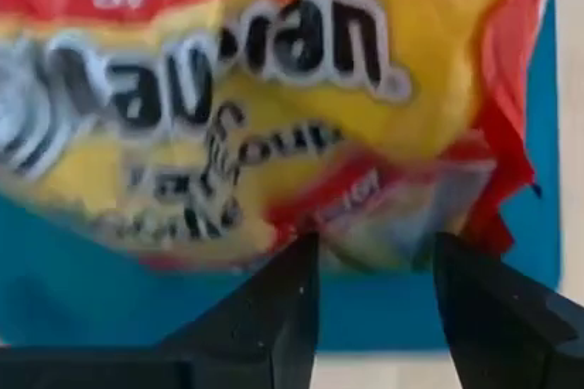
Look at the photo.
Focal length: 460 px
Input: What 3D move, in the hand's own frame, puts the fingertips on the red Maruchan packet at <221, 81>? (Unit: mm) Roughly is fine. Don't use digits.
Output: thirty-two millimetres left; forty-one millimetres up; nine millimetres back
